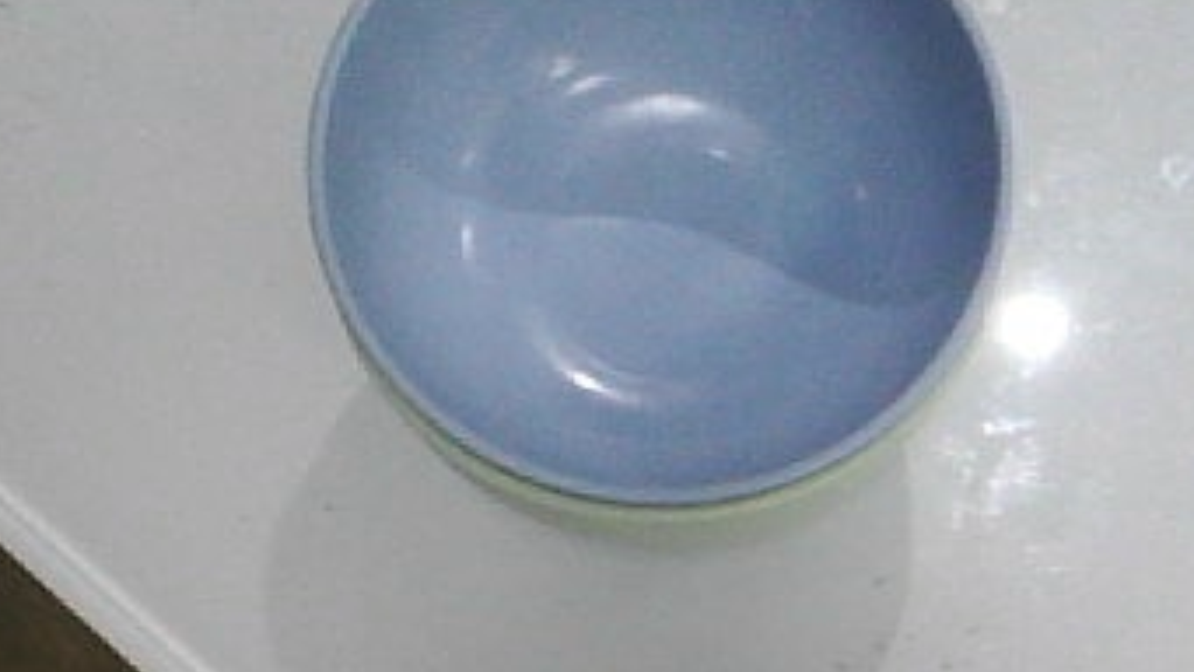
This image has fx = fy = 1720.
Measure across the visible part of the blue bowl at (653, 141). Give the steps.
Physical size ≈ 13.3 cm
Opposite edges: (313, 173), (999, 173)
Size in pixels = 999 − 313 = 686 px
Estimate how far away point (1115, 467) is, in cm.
39.2
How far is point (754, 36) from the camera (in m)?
0.377
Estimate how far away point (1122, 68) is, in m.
0.436
